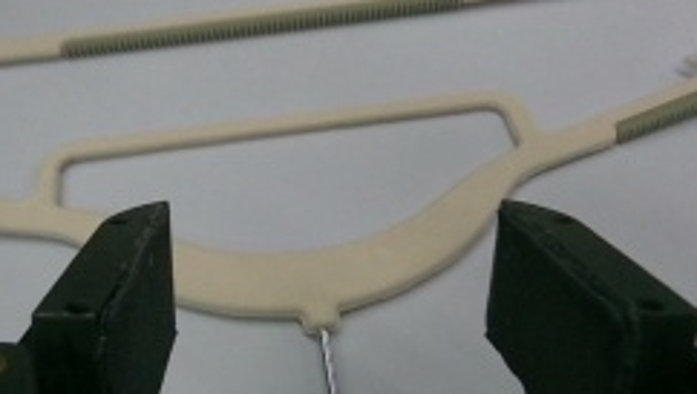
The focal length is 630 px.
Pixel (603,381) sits 8 centimeters from the camera.
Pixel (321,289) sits 16 centimeters from the camera.
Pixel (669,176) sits 20 centimeters from the camera.
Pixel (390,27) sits 24 centimeters from the camera.
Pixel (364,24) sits 24 centimeters from the camera.
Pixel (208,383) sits 15 centimeters from the camera.
